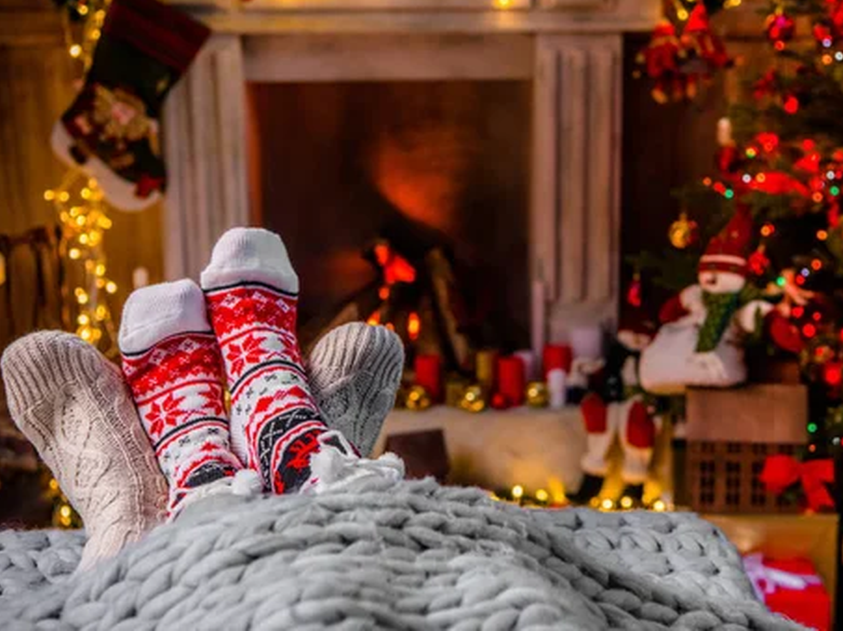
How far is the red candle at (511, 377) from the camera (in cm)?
302.3
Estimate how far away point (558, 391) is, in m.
3.02
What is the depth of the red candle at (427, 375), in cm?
303.1
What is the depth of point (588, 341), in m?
3.07
